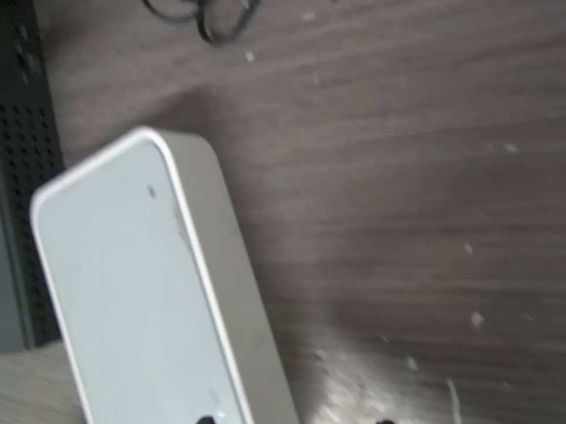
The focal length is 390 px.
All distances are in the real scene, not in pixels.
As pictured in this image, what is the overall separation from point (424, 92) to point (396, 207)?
0.096 ft

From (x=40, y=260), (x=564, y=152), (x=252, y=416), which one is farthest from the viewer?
(x=40, y=260)

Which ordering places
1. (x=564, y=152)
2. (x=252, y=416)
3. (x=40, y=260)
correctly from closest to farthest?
(x=564, y=152) → (x=252, y=416) → (x=40, y=260)

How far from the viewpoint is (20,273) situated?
5.80 inches

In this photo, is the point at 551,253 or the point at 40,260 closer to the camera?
the point at 551,253

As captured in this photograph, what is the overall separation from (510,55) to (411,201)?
1.58 inches

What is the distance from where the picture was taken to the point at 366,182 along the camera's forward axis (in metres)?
0.11

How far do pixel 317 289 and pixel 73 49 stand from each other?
130 millimetres

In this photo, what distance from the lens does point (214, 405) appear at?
113 millimetres

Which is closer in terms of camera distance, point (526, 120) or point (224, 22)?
point (526, 120)

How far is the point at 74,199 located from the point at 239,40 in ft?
0.24

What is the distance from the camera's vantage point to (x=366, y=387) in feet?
0.38

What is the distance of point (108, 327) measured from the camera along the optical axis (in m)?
0.13

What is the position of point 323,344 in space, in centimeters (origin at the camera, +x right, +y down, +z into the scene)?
(1.3, 3.8, 12.0)

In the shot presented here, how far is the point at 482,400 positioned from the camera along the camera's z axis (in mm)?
100

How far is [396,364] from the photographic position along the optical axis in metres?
0.11

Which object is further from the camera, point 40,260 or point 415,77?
point 40,260

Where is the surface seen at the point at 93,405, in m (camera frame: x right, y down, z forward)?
(-0.065, 0.063, 0.137)

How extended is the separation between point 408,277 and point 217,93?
3.18 inches

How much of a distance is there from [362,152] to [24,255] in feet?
0.42

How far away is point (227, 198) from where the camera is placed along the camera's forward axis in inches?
5.09

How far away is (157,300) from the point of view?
0.12 m

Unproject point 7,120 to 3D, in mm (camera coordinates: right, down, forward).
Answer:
(-102, -32, 151)
